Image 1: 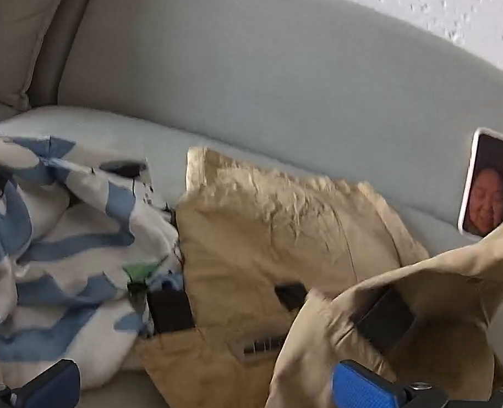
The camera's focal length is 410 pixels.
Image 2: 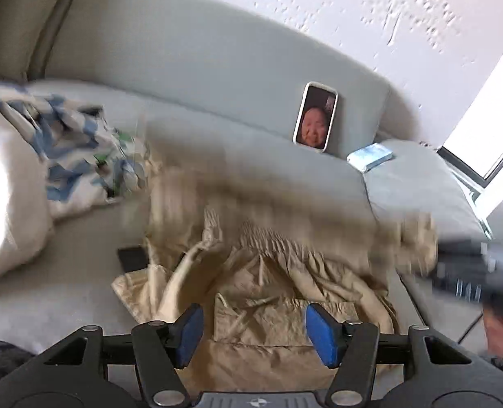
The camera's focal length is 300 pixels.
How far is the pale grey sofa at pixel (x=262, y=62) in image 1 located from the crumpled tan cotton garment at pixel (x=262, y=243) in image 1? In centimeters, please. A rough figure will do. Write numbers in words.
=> Thirty-three centimetres.
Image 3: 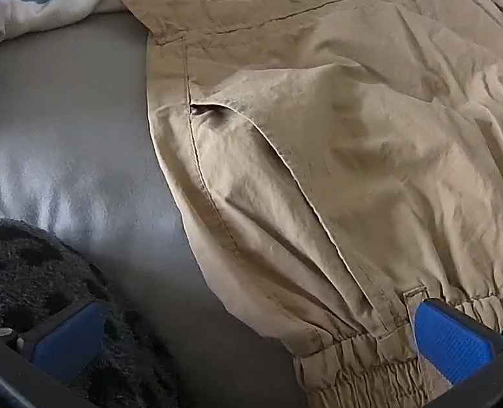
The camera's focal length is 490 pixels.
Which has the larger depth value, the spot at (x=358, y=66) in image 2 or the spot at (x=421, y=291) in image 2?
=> The spot at (x=358, y=66) in image 2.
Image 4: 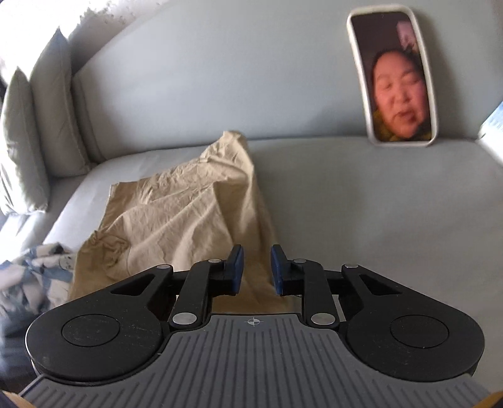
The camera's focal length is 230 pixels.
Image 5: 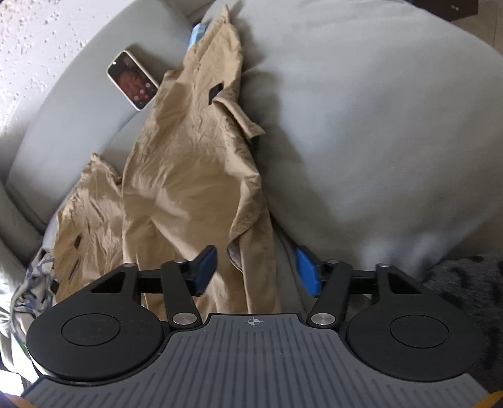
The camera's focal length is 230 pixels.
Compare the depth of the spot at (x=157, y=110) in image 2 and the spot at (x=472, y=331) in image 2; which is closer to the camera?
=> The spot at (x=472, y=331) in image 2.
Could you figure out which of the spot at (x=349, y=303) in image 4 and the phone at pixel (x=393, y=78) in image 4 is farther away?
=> The phone at pixel (x=393, y=78) in image 4.
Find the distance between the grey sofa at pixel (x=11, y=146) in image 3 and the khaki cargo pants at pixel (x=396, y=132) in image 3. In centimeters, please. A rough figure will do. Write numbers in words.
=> Twenty centimetres.
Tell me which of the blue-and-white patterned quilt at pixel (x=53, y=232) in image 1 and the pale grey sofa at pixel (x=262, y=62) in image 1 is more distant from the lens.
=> The pale grey sofa.
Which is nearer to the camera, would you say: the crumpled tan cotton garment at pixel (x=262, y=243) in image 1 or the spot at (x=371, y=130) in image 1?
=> The crumpled tan cotton garment at pixel (x=262, y=243) in image 1.
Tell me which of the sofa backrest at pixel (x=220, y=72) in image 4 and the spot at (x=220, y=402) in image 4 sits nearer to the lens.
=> The spot at (x=220, y=402) in image 4.
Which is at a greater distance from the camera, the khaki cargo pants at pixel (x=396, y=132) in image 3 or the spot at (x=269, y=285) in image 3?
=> The khaki cargo pants at pixel (x=396, y=132) in image 3.
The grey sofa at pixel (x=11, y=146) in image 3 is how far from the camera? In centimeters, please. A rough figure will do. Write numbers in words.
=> Twenty-two centimetres.
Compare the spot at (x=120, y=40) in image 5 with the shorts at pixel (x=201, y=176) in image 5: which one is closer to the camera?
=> The shorts at pixel (x=201, y=176) in image 5.
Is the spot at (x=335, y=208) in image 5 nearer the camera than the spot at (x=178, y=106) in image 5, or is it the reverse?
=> The spot at (x=335, y=208) in image 5.
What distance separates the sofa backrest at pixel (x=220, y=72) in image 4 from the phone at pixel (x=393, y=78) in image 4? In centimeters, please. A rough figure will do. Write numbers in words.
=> Twenty-two centimetres.
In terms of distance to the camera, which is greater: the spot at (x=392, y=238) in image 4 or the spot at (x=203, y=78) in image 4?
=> The spot at (x=203, y=78) in image 4.
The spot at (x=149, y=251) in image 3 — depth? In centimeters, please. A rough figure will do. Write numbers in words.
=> Twenty-one centimetres.
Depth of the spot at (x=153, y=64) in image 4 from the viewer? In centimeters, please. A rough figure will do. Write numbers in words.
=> Thirty-three centimetres.
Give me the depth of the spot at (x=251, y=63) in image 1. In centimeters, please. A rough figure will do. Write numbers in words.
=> Fifty-seven centimetres.
